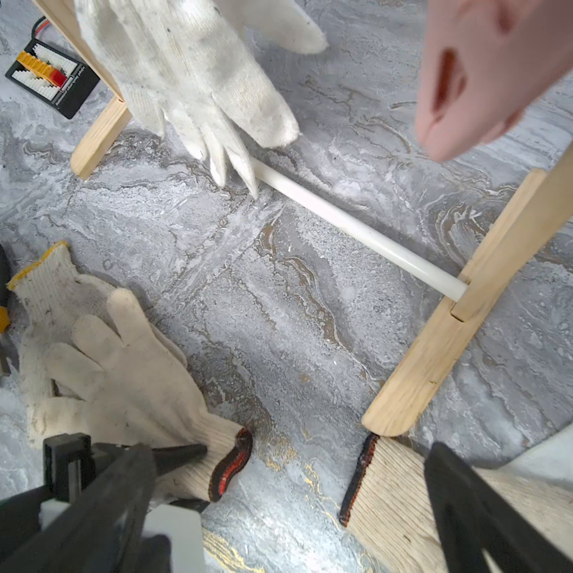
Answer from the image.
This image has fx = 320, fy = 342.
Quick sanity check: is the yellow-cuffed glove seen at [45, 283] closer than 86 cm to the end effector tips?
Yep.

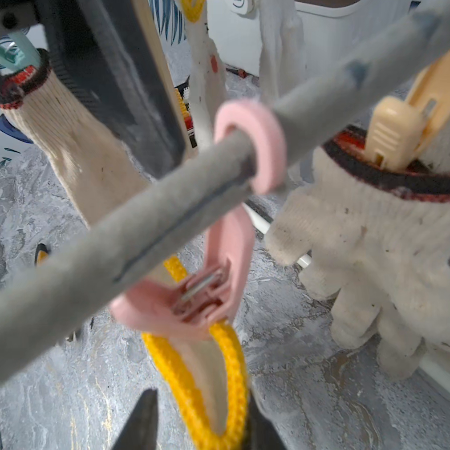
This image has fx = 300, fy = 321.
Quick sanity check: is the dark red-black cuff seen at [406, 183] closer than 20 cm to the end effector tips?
Yep.

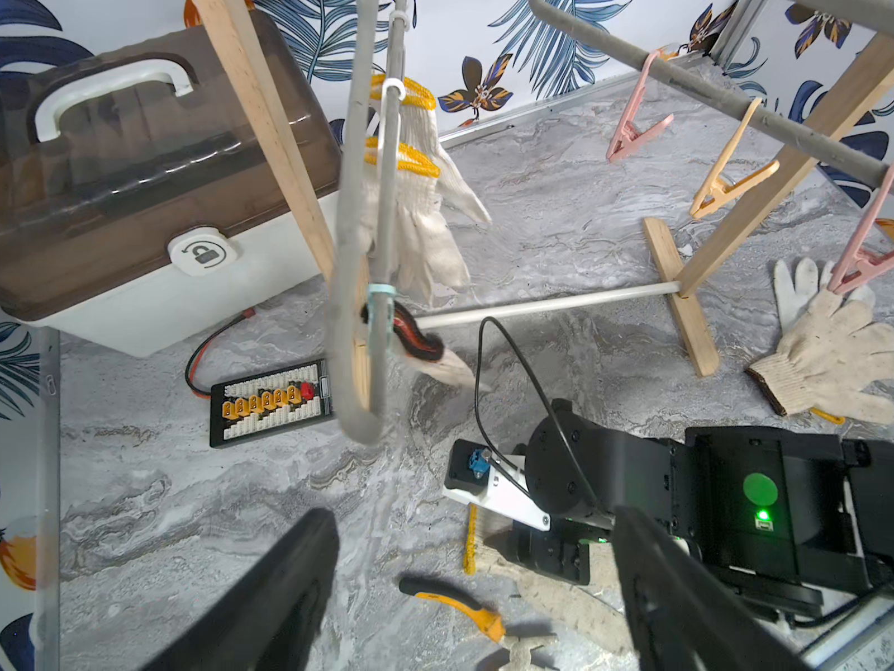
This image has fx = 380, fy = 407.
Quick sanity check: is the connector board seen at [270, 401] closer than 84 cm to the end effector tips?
Yep.

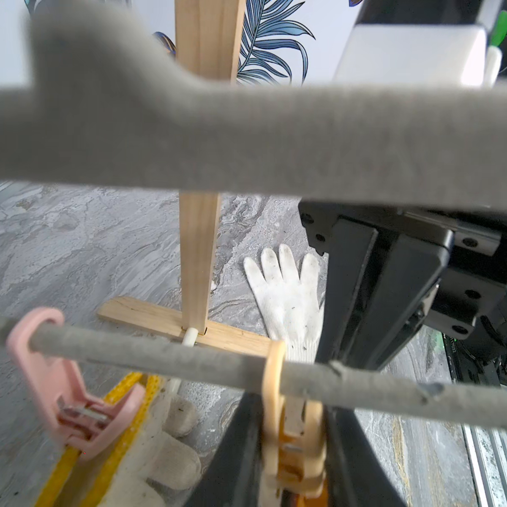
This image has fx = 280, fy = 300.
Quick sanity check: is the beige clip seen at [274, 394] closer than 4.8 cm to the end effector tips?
Yep.

